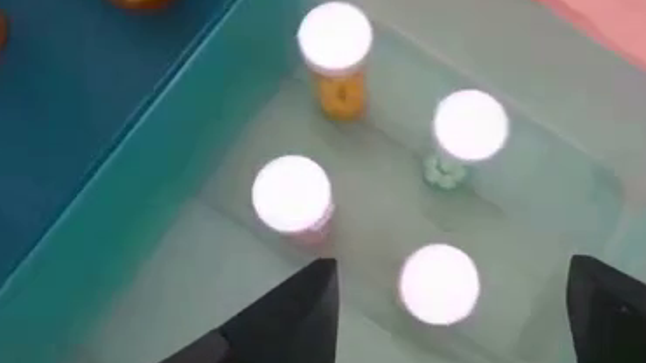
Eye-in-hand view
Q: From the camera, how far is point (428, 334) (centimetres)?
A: The z-distance from the camera to point (428, 334) is 24.6 centimetres.
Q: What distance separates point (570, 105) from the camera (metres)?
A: Point (570, 105) is at a depth of 0.263 metres.
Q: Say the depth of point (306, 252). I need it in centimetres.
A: Seen from the camera, point (306, 252) lies at a depth of 25.7 centimetres.
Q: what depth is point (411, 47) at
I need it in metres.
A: From the lens, point (411, 47) is about 0.276 metres away.
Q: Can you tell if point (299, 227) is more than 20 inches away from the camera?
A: Nope
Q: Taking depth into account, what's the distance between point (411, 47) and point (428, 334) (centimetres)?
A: The estimated distance from point (428, 334) to point (411, 47) is 13.7 centimetres.
